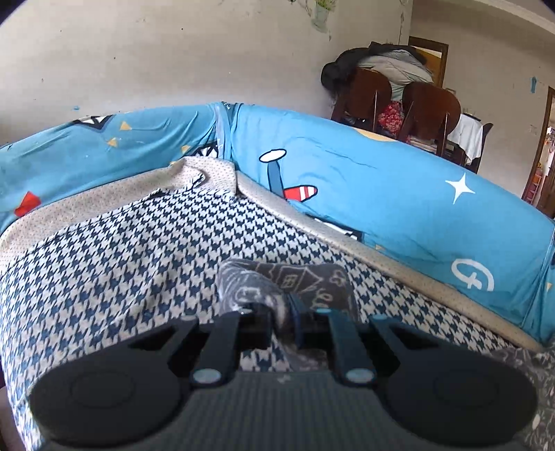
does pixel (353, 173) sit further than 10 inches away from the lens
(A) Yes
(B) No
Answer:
A
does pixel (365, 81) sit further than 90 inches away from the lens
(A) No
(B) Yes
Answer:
A
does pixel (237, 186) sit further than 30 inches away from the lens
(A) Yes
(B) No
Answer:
B
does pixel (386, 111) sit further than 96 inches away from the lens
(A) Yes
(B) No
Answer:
B
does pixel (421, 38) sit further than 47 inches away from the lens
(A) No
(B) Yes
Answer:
B
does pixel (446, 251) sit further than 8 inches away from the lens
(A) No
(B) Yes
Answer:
B
